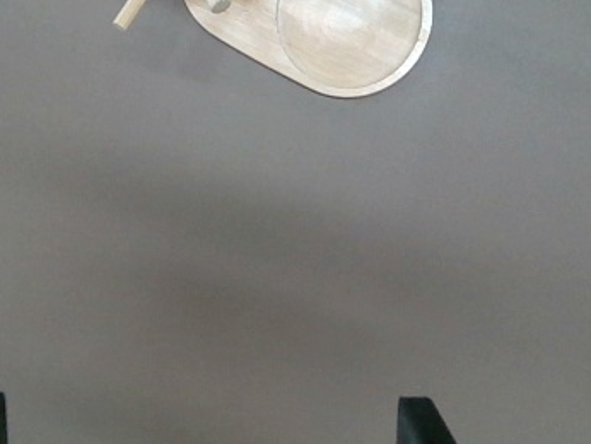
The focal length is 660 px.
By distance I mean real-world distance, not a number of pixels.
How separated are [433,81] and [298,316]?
235 millimetres

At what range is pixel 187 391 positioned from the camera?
61.8cm

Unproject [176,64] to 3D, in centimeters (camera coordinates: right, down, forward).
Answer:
(-10.3, -13.6, 55.7)

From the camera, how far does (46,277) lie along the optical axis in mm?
599

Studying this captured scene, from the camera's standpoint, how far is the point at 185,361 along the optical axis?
61.2 cm

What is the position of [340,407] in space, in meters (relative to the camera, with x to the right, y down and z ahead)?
(0.039, 0.165, 0.617)

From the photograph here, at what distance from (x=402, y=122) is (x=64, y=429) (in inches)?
16.64

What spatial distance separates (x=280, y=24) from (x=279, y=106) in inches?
2.72

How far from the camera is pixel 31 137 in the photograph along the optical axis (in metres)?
0.573

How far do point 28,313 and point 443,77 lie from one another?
428mm

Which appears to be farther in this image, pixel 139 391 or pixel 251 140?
pixel 139 391

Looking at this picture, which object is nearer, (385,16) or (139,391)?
(385,16)

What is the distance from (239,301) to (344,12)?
26.6 centimetres

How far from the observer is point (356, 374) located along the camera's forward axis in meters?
0.610

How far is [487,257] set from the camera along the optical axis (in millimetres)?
584

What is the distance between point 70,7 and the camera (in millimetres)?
549

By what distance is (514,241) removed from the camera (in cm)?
58.1

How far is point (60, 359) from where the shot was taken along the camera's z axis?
61.5 cm

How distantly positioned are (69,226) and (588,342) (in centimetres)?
46.5

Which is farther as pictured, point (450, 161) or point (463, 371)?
point (463, 371)

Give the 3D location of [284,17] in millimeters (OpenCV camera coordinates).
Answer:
(-9, -171, 541)
